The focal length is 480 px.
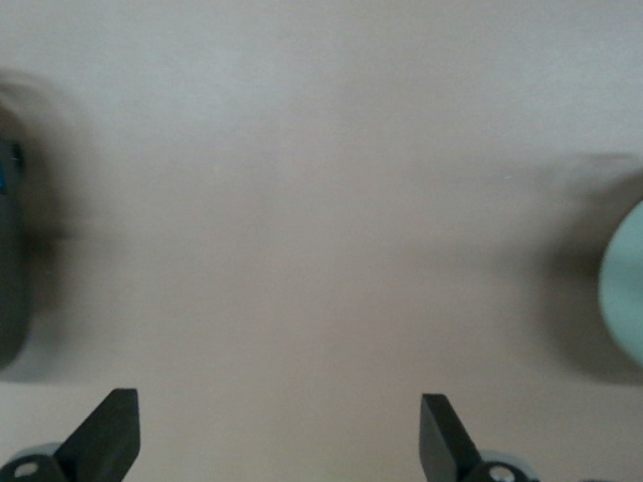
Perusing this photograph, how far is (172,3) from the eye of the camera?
519 millimetres

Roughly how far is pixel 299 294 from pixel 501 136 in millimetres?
295

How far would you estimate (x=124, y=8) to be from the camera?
524 mm

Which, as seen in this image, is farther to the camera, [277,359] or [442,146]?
[277,359]

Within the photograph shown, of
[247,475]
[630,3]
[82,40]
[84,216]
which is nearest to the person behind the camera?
[630,3]

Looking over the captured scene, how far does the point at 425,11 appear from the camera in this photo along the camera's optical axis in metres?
0.50

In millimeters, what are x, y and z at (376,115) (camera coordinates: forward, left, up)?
(533, -61, 140)

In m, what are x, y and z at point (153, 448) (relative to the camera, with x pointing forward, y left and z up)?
(0.666, 0.236, -0.291)

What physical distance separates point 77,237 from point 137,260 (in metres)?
0.08

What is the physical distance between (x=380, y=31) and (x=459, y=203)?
8.19 inches

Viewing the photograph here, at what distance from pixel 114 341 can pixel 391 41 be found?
1.664ft

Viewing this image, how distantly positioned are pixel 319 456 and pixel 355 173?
1.259 ft

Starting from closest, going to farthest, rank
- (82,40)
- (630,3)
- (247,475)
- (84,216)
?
(630,3), (82,40), (84,216), (247,475)

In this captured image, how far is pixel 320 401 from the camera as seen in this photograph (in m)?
0.63

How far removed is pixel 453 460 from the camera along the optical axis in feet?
0.38

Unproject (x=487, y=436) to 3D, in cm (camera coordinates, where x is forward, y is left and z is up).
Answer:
(61.9, -21.4, -25.2)

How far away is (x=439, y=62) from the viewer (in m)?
0.51

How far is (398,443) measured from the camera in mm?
632

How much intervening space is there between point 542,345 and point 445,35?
0.38 meters

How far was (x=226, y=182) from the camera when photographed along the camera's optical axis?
564 millimetres

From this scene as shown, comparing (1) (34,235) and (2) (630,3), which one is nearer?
(2) (630,3)

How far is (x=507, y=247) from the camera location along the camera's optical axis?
55.8 centimetres
